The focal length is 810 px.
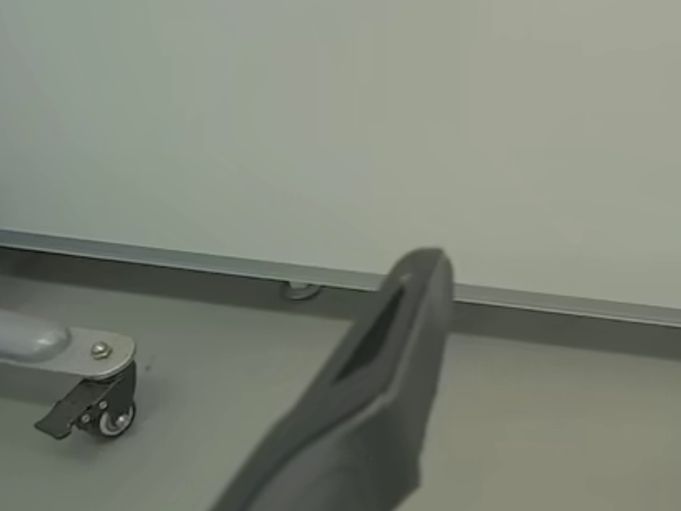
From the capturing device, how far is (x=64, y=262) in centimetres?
94.4

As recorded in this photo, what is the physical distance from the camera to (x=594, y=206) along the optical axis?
0.586m

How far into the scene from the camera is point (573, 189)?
1.923 ft

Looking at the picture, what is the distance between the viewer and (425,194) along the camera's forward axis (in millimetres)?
642

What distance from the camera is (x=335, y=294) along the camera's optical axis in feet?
2.729

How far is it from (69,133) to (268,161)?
0.175 metres

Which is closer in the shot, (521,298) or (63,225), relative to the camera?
(521,298)

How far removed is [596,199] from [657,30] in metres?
0.145

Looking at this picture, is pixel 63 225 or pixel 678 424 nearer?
pixel 678 424

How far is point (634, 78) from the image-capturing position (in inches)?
20.13

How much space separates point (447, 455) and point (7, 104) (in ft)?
1.513

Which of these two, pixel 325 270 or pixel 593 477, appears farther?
pixel 325 270

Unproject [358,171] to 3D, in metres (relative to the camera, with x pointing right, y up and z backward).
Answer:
(0.016, 0.066, -0.653)

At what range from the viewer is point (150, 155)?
28.58 inches

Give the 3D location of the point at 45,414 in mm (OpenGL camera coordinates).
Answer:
(-237, -132, -776)

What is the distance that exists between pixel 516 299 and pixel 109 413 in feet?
1.093

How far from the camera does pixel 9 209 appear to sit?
32.86 inches

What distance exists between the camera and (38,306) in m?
0.892

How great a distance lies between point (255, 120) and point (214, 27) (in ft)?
0.253

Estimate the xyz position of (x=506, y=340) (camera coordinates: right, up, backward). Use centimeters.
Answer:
(15.1, -8.0, -73.6)

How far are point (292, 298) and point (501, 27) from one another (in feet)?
1.294
